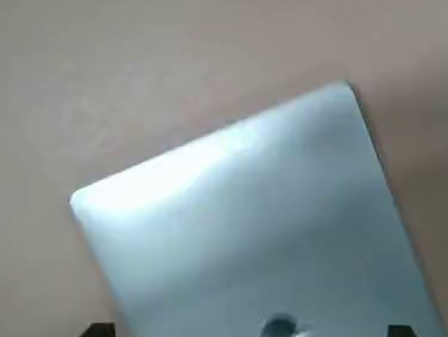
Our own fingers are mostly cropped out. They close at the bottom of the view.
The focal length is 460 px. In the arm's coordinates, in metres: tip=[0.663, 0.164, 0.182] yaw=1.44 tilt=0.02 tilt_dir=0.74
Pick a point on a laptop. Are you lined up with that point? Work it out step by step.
Laptop: at (254, 253)
Where the gripper would land: (267, 218)
Offset right in the picture ≈ -0.010 m
Offset up in the picture ≈ -0.024 m
Picture right, in the arm's axes = (cos(yaw), sin(yaw)) = (cos(1.44), sin(1.44)) = (0.130, 0.991)
Picture up, in the arm's axes = (-sin(yaw), cos(yaw)) = (-0.991, 0.130)
Move = offset right × picture right + offset up × picture up = -0.010 × (0.130, 0.991) + (-0.024) × (-0.991, 0.130) = (0.022, -0.013) m
Target = tip + move = (0.663, 0.164) + (0.022, -0.013) = (0.685, 0.151) m
Length of the move = √(0.022² + (-0.013)²) = 0.026 m
Lined up (within 0.02 m)? 0.026 ≥ 0.02, so no
